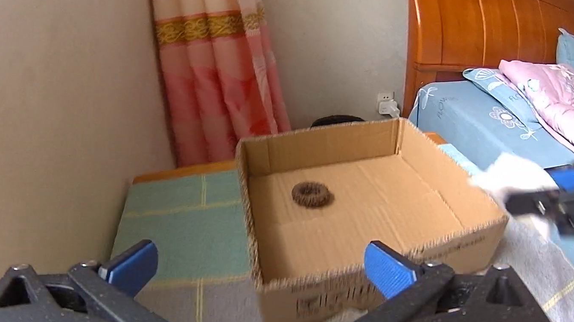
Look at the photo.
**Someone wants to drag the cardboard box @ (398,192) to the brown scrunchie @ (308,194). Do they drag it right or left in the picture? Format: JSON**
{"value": "left"}

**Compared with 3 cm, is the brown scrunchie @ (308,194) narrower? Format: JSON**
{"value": false}

